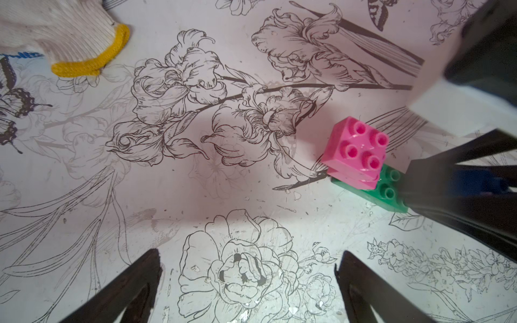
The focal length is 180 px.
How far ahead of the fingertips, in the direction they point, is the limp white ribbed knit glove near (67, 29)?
14 cm.
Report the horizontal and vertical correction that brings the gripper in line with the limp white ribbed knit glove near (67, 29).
17 cm to the left, 11 cm up.
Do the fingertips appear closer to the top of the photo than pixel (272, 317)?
Yes.
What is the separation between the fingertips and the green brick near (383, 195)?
13 cm.
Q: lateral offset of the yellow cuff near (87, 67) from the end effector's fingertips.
14 cm to the left.
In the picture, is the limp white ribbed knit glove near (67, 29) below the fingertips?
No.
